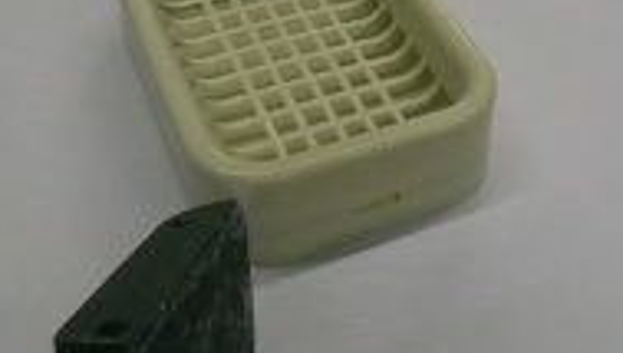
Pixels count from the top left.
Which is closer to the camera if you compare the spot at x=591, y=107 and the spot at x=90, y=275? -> spot at x=90, y=275
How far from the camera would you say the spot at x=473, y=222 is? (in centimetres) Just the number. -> 19.7
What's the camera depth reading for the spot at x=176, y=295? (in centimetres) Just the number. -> 7.8
